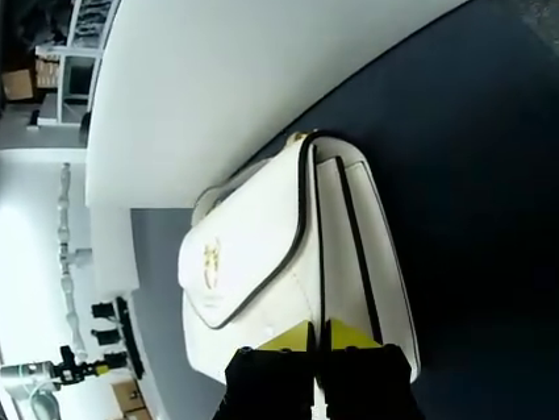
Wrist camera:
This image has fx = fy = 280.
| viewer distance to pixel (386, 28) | 5.0 in |
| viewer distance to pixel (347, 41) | 5.4 in |
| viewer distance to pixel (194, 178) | 10.5 in |
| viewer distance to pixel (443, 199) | 4.8 in |
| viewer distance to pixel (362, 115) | 6.3 in |
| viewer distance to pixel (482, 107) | 4.1 in |
